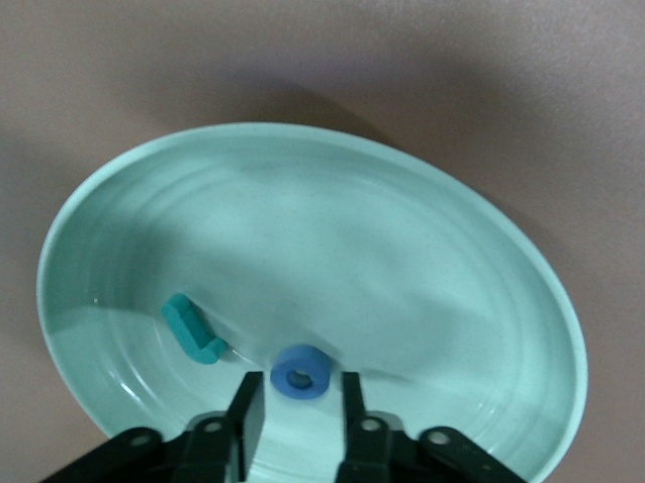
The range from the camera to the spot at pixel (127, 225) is 14 centimetres.
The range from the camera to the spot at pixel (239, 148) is 11 centimetres.
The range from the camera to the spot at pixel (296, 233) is 14 centimetres.
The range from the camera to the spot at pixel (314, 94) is 12 centimetres.
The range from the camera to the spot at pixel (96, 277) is 15 centimetres.
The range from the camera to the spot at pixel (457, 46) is 11 centimetres.
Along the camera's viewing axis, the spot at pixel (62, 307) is 15 centimetres out.
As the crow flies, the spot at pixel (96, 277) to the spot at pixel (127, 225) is 3 centimetres.
